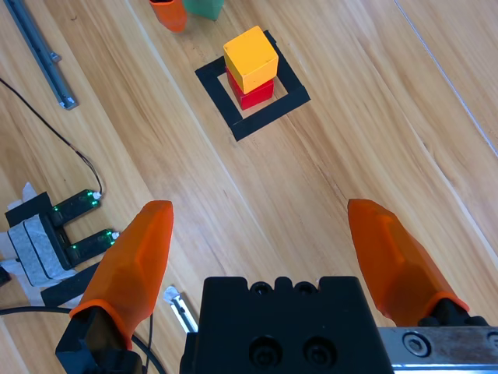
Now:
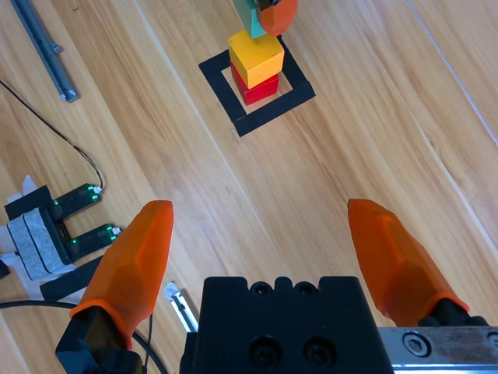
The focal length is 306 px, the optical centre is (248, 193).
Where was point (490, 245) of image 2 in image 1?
[485, 244]
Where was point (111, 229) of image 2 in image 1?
[111, 234]
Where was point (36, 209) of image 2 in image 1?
[37, 215]
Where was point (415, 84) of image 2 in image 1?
[407, 87]
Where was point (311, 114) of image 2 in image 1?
[306, 118]
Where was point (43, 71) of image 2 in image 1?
[42, 79]
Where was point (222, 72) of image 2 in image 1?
[218, 78]
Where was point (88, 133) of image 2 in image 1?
[87, 140]
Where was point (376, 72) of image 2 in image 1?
[369, 76]
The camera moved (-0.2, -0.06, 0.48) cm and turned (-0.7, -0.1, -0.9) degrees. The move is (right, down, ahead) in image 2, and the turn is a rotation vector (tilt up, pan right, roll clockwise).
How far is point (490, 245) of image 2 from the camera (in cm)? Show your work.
Match in image 1: (485, 244)
Lens distortion: small
With the camera's turn undone = (485, 244) rotated by (0.7, 0.1, 0.9) degrees = (485, 244)
Shift in x = 485 - 490 = -5 px, too small to triangulate
Depth ≈ 34.5 cm
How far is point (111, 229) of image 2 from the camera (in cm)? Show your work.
Match in image 1: (111, 234)
Lens distortion: small
With the camera's turn undone = (111, 234) rotated by (0.7, 0.1, 0.9) degrees = (111, 228)
Shift in y = 228 - 229 = -1 px, too small to triangulate
Depth ≈ 34.4 cm
